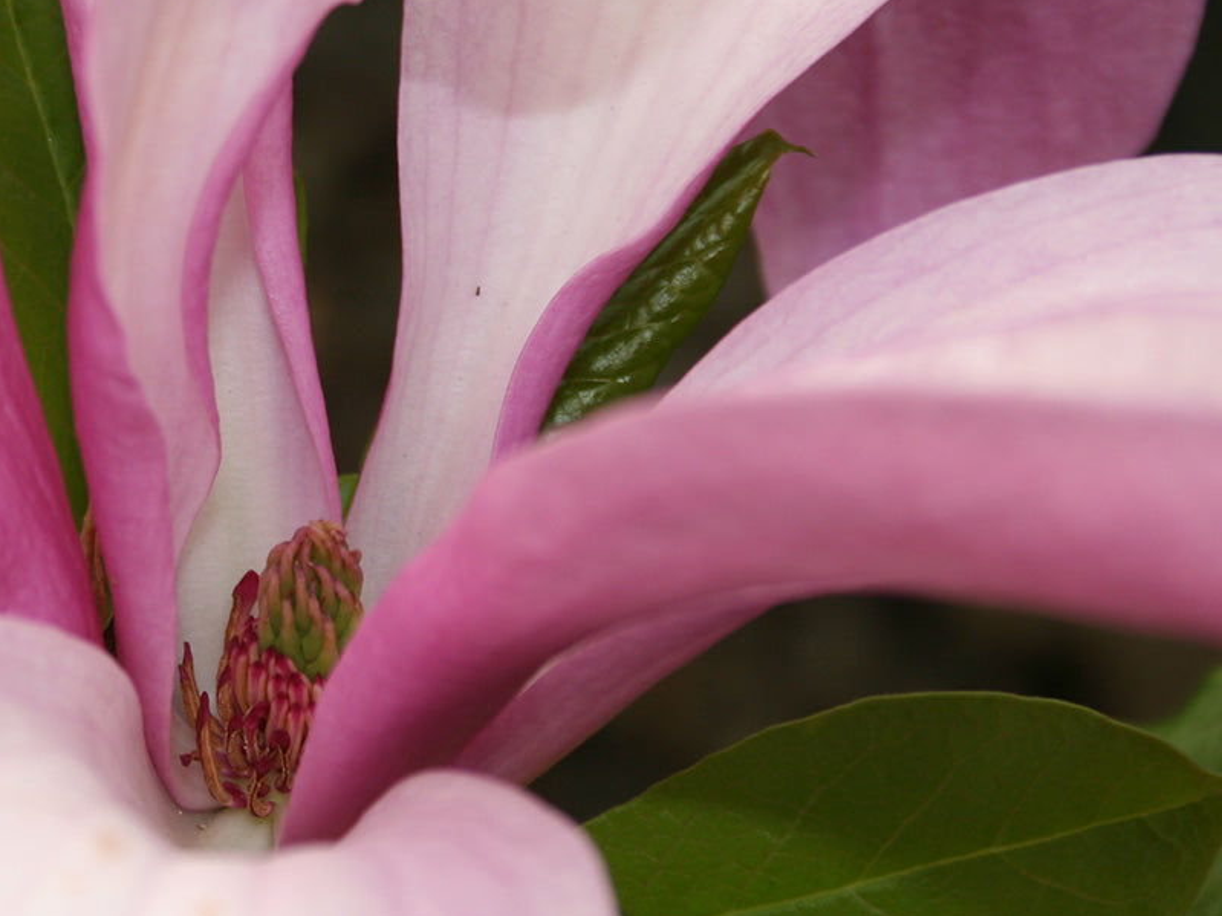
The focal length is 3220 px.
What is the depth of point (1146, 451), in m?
0.182
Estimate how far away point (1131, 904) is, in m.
0.259
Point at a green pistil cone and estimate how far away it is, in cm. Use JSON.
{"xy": [311, 597], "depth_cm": 26.3}
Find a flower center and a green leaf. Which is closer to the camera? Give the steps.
Flower center: pixel (274, 665), depth: about 26.5 cm
Green leaf: pixel (28, 123), depth: about 29.3 cm
Compare the depths: 26.5 < 29.3
Closer to the camera: flower center
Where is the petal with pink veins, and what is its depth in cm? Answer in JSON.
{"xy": [711, 32], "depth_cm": 26.3}
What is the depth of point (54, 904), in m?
0.196
